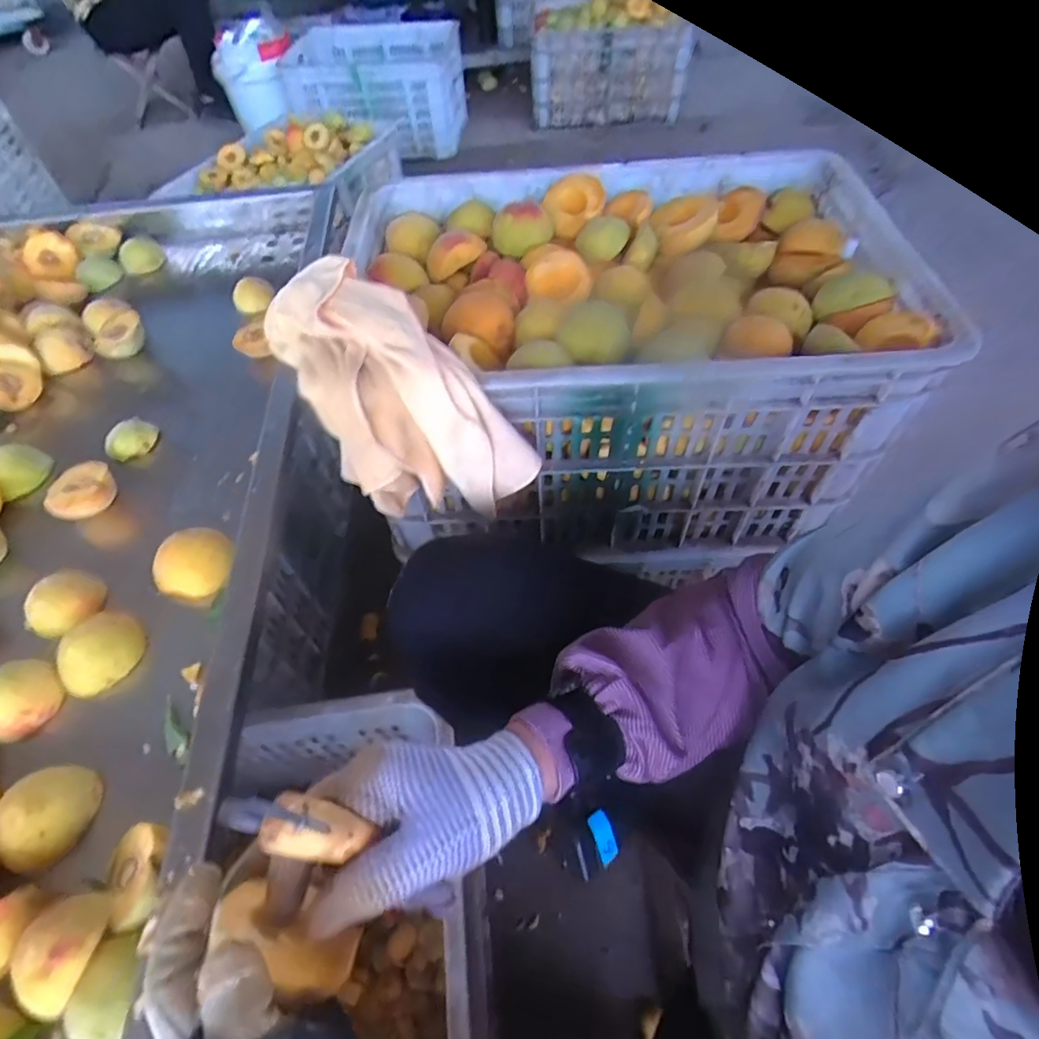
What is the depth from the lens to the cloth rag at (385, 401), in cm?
48.1
